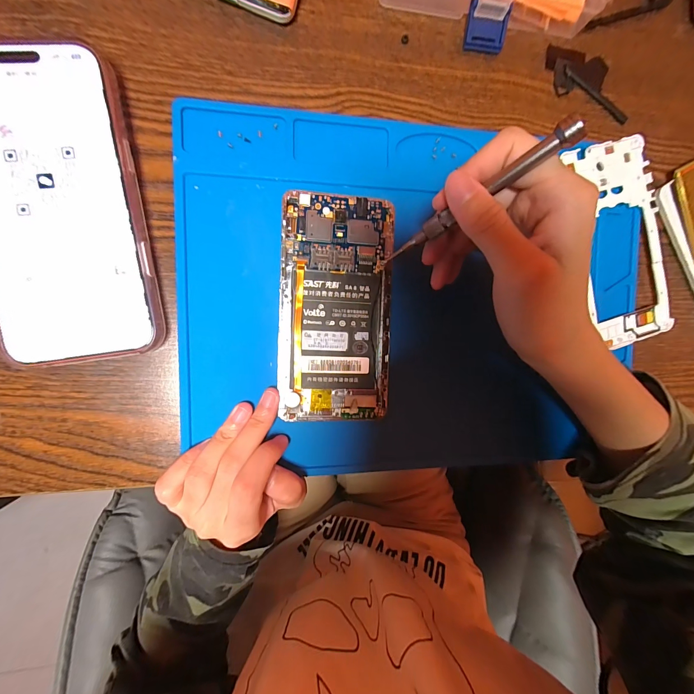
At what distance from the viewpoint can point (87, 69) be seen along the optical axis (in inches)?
6.42

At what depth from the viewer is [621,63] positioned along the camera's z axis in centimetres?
22.7

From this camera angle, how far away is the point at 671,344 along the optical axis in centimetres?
24.6

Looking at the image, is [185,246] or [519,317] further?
[185,246]

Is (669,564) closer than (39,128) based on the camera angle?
No

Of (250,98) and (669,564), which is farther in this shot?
(669,564)

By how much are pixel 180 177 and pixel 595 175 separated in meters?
0.278

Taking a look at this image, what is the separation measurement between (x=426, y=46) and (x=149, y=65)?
0.559 feet

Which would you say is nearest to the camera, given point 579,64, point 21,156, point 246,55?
point 21,156

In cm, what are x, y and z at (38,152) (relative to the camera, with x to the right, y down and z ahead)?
(-16.1, -10.1, 16.3)

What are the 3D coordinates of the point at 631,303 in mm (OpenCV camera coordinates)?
(214, -33, 236)

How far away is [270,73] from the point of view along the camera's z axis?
0.191 metres

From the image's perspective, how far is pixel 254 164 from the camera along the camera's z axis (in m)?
0.190

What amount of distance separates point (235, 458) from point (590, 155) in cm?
31.0

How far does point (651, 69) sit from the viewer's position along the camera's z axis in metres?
0.232

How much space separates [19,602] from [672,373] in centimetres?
163.3

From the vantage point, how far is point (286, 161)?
0.633ft

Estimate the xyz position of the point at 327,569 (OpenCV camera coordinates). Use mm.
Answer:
(-23, 251, 354)

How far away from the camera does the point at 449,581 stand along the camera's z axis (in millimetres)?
386

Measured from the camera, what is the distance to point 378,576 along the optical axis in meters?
0.305

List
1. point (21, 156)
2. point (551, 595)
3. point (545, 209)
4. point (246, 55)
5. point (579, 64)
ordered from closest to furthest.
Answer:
point (545, 209) → point (21, 156) → point (246, 55) → point (579, 64) → point (551, 595)

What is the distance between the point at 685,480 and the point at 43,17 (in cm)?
45.4
